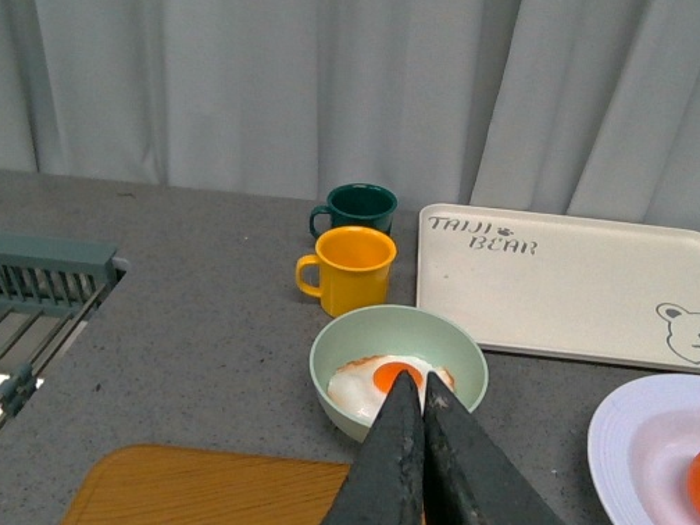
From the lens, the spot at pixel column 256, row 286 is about 589 mm away.
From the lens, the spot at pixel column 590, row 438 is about 395 mm away.
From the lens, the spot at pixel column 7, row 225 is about 679 mm away.
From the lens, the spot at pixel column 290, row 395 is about 459 mm away.
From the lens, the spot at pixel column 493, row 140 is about 674 mm away.
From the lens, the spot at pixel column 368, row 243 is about 558 mm away.
